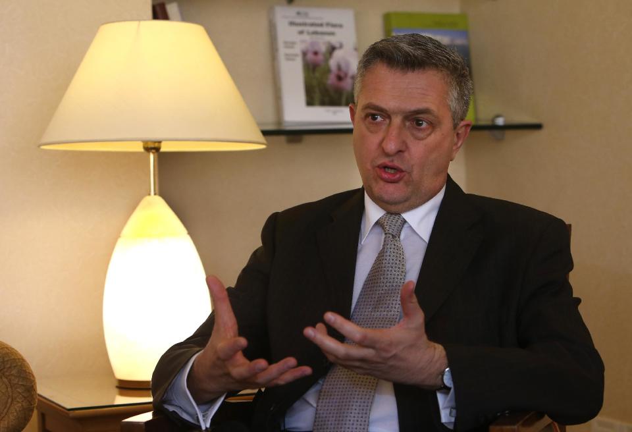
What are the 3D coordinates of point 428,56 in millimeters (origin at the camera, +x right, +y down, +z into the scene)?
(247, -351, 1825)

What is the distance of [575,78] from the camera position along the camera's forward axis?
114 inches

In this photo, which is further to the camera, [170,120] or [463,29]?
[463,29]

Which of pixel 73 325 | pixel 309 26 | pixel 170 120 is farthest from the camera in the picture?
pixel 309 26

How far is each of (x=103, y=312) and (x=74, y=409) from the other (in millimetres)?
397

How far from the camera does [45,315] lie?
8.60 feet

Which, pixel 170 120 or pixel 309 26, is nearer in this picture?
pixel 170 120

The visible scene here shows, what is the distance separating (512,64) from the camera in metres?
3.25

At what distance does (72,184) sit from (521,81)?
1722 mm

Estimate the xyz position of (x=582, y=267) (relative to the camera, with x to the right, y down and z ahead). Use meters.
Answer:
(0.93, 0.18, 2.88)

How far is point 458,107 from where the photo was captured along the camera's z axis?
191 cm

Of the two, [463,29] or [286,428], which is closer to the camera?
[286,428]

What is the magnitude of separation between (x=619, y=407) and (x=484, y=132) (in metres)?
1.22

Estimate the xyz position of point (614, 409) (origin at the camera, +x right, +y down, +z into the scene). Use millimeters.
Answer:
(1003, 651, 2785)

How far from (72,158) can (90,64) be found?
16.8 inches

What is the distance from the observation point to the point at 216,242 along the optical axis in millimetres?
3191

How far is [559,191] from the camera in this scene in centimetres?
300

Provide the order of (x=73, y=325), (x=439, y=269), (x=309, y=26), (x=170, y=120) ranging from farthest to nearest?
(x=309, y=26), (x=73, y=325), (x=170, y=120), (x=439, y=269)

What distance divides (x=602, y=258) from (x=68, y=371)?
1.80 metres

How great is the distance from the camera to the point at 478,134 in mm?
3463

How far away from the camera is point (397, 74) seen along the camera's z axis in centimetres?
183

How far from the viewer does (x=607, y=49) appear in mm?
2742

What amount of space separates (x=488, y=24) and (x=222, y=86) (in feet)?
4.73
